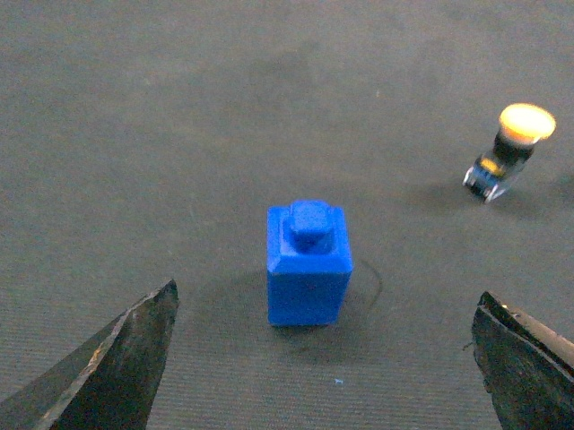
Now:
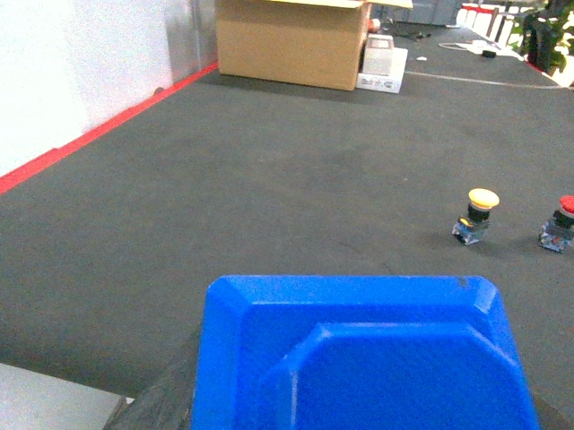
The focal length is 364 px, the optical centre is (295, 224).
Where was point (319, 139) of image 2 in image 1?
[240, 38]
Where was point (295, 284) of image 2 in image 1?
moved
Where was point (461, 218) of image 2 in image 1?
[484, 158]
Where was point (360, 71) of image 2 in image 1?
out of view
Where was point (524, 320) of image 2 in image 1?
out of view
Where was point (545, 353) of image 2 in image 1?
out of view
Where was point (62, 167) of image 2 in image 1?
out of view
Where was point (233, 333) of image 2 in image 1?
moved
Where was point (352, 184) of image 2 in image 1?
[295, 109]
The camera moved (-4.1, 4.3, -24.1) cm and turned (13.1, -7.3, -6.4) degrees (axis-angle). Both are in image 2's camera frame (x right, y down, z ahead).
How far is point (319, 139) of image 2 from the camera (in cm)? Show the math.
Match in image 1: (240, 38)
Lens distortion: small
Without the rotation = (240, 38) rotated by (-13.1, 7.3, 6.4) degrees = (304, 132)
Parallax in x = 304 − 319 = -15 px
Pixels from centre = 304 − 295 = 9 px
Depth = (focal length × move right − pixels from centre × move ahead) ÷ parallax = (364 × (-4.1) − 9 × (-24.1)) ÷ (-15) = (-1492.4 − (-216.9)) ÷ (-15) = -1275.5 ÷ (-15) = 85.0 cm
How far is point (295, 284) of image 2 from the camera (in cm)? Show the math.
Match in image 1: it moved, so can't triangulate
Depth by eye ≈ 7.2 cm
